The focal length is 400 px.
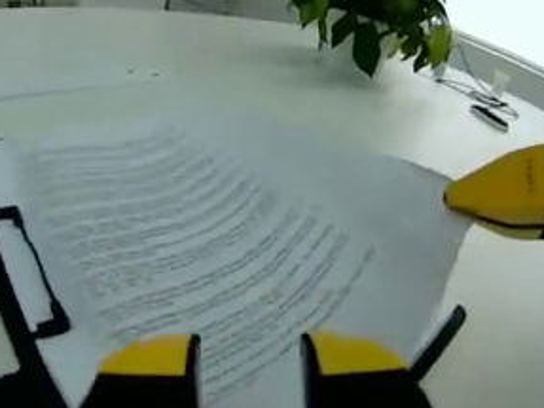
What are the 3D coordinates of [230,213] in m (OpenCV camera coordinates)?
(-0.027, 0.006, 0.258)

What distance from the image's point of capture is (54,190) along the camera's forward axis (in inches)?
8.93

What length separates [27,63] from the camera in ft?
1.42

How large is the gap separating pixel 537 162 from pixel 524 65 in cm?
225.4

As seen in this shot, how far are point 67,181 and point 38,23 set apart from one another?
613mm

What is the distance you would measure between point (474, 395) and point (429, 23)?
768mm

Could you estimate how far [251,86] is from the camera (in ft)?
1.80

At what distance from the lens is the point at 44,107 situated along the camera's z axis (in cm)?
34.4

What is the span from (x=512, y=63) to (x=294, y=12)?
1.59 metres

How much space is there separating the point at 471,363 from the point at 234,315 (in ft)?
0.47

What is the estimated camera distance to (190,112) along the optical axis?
1.360 ft

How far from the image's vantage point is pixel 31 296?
6.32 inches

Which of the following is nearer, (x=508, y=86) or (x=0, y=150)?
(x=0, y=150)

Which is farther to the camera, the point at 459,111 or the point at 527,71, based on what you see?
the point at 527,71

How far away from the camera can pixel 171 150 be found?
310 millimetres

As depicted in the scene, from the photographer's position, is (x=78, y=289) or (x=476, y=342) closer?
(x=78, y=289)

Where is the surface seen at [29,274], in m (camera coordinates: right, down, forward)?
(-0.119, 0.039, 0.170)

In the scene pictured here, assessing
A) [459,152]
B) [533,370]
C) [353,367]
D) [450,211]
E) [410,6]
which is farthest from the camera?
[410,6]

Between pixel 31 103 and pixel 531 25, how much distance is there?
2383mm

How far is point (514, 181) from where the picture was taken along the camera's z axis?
13.2 cm

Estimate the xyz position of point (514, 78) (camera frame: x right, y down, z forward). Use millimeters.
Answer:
(1377, -651, 1861)

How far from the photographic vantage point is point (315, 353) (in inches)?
4.07

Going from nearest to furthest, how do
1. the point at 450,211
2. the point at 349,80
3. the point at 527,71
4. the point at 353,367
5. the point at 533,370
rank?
the point at 353,367
the point at 450,211
the point at 533,370
the point at 349,80
the point at 527,71
